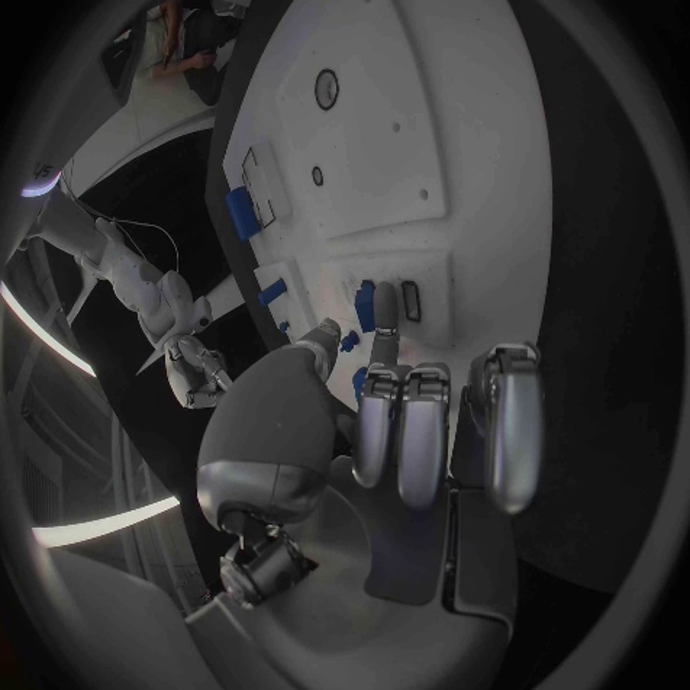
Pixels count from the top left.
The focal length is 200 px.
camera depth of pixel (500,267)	8 cm
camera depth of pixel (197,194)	110 cm
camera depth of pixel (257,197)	19 cm
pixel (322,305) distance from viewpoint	24 cm
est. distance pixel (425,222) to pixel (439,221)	1 cm
